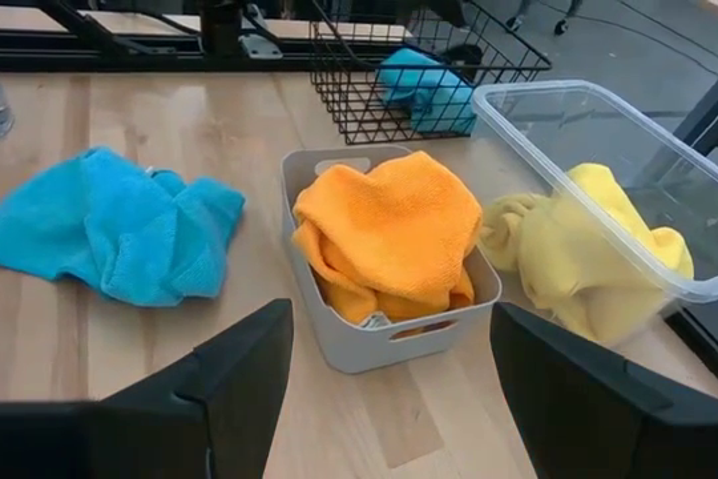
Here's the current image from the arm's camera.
The blue towel near <104, 224> should sit in the middle of the final image. Adding canvas is not allowed, only trimming: which side, right or left?

right

Which image direction, left or right, takes a centred tool away from the blue towel near <104, 224>?

right

